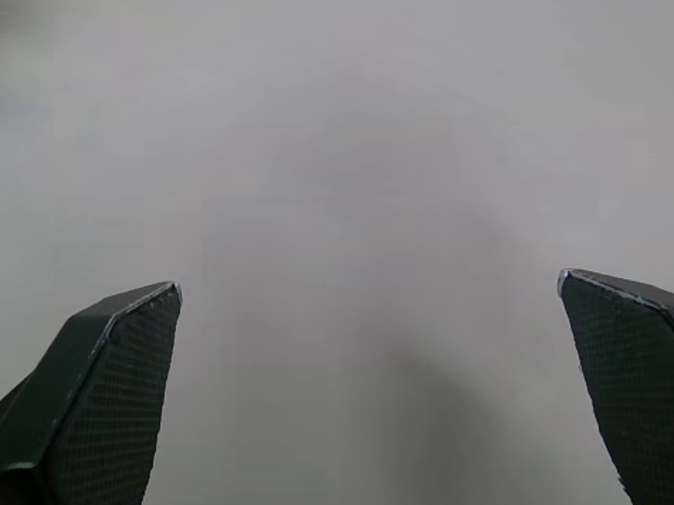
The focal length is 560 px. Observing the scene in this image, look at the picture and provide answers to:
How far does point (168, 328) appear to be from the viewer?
95 mm

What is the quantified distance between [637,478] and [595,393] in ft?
0.050

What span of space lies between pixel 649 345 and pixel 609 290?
0.013 metres

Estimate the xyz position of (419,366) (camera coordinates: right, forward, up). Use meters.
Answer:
(0.020, 0.136, -0.027)

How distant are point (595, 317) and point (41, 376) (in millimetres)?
81

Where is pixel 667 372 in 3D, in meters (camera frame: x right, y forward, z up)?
(0.042, 0.072, -0.015)

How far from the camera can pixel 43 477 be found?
0.183ft

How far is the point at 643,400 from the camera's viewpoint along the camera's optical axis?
0.255 feet

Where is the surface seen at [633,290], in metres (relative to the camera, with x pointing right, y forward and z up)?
(0.044, 0.084, -0.006)

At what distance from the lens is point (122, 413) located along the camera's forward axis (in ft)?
0.239

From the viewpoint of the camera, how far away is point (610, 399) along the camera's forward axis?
0.281 feet

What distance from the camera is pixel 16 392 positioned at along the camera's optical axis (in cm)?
6.4

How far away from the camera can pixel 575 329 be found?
3.89 inches

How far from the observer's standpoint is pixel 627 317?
82mm

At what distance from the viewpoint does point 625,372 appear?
8.2cm
